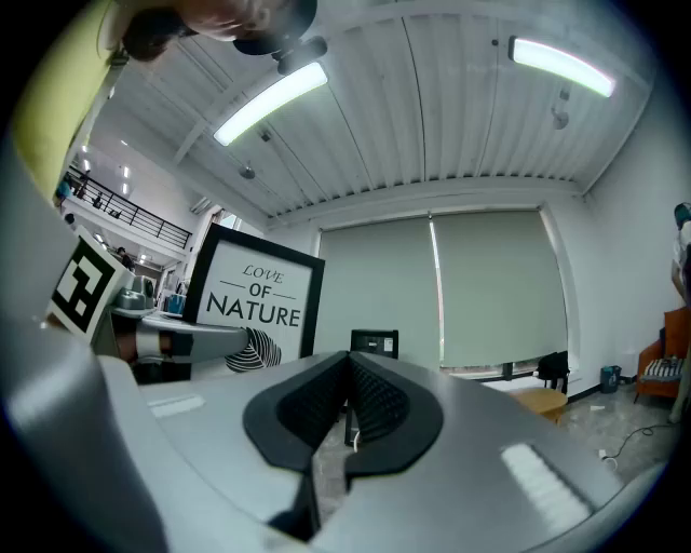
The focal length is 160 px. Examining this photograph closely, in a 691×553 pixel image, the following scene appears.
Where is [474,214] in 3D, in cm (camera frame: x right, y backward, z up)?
(164.2, -179.1, 76.4)

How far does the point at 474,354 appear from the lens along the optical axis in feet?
4.580

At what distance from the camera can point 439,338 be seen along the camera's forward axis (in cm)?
159.2

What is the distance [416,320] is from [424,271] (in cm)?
58.4

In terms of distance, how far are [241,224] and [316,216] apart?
7.545 ft

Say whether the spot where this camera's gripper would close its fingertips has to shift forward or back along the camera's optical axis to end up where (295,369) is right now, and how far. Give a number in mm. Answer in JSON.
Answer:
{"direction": "back", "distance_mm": 33}

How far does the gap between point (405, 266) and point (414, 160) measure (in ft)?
4.194

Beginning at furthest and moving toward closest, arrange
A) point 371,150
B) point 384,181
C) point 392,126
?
point 384,181
point 371,150
point 392,126

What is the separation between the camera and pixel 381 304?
1947 mm

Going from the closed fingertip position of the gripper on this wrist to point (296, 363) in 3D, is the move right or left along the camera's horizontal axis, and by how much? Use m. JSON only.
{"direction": "left", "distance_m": 0.023}

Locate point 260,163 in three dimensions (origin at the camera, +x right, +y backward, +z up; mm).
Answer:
(-1141, -1703, 1383)

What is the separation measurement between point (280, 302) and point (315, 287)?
5.4 cm

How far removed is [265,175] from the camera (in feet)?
6.217

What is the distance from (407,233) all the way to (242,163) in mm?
2377

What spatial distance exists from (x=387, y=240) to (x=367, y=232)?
0.319 m

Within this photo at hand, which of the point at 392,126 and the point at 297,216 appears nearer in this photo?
the point at 392,126

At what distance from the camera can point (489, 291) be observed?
4.956 ft

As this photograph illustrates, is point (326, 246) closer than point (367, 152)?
No

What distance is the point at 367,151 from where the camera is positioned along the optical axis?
1.575 metres

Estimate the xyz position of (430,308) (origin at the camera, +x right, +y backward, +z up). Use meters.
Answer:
(0.907, -1.724, -0.412)

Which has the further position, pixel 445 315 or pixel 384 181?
pixel 384 181

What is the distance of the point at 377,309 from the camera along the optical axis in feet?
6.396

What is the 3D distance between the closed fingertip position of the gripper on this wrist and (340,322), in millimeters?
2064

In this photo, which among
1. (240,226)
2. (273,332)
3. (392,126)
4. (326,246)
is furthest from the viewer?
(240,226)

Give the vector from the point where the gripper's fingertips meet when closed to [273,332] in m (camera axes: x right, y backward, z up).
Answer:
(-0.085, -0.073, -0.019)

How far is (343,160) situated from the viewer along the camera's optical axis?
1705 millimetres

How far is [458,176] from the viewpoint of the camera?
170.8cm
